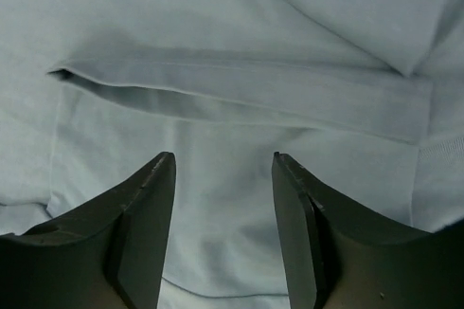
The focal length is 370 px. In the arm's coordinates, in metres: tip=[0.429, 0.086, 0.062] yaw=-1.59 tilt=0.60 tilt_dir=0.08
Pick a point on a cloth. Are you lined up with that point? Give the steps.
Cloth: at (335, 25)
Going straight down, the gripper lands at: (231, 120)
Gap right in the image ≈ 0.051 m
Gap up in the image ≈ 0.051 m
Image right, in the arm's axes = (cos(yaw), sin(yaw)) = (cos(-1.59), sin(-1.59)) = (-0.019, -1.000)
Image up, in the arm's axes = (-sin(yaw), cos(yaw)) = (1.000, -0.019)
Move = gap right × image right + gap up × image up = 0.051 × (-0.019, -1.000) + 0.051 × (1.000, -0.019) = (0.050, -0.052) m
Goal = tip + move = (0.429, 0.086) + (0.050, -0.052) = (0.479, 0.034) m
Distance to move = √(0.050² + (-0.052)²) = 0.072 m
Lined up (within 0.02 m)? 0.072 ≥ 0.02, so no
